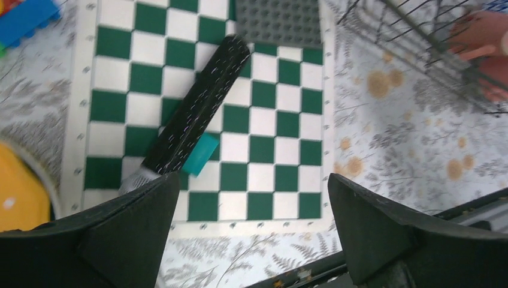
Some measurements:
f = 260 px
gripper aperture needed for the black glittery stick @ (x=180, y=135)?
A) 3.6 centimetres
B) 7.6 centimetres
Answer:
A
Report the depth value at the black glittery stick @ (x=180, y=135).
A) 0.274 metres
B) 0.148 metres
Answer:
A
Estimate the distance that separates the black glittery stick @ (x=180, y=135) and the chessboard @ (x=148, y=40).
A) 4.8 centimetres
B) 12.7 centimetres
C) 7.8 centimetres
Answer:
B
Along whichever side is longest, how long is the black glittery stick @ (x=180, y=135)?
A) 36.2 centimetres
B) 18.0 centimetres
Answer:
B
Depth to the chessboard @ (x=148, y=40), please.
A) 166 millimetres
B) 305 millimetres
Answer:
B
